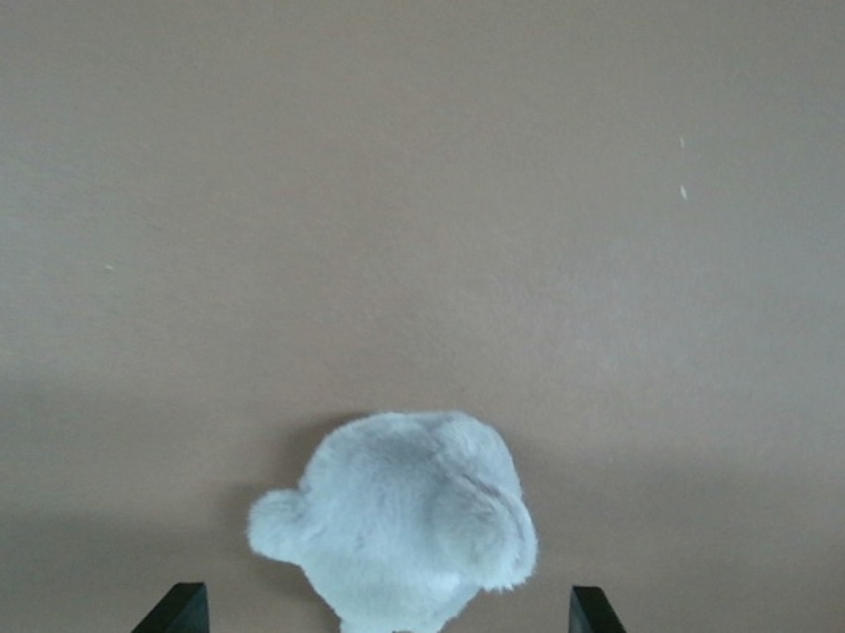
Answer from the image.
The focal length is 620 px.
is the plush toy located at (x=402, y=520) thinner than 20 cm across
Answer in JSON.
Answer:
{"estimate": true}
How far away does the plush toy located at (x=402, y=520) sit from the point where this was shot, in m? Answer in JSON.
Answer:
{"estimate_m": 0.208}
